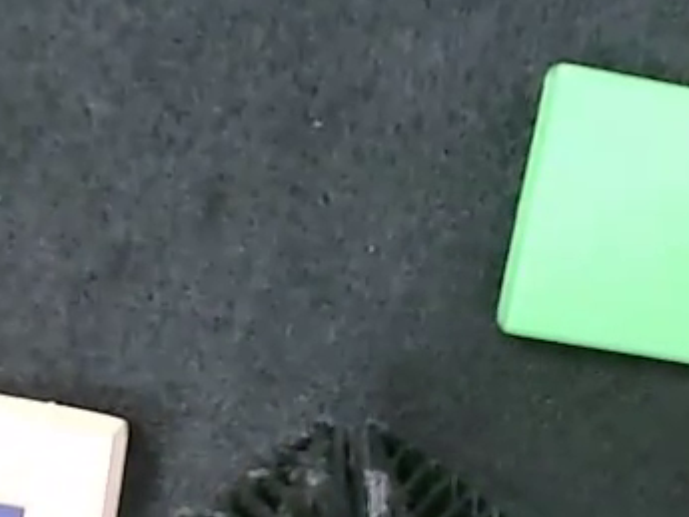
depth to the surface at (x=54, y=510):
13 centimeters
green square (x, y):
(x=664, y=220)
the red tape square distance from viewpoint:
Red tape square not visible
